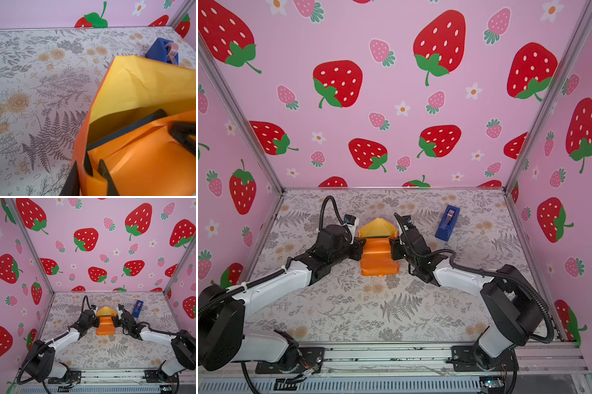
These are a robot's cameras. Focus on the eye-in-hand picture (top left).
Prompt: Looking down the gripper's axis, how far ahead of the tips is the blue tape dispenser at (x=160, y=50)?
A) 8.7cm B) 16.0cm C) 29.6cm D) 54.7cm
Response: C)

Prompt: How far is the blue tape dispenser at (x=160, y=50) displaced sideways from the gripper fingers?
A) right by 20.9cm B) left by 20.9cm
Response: A)

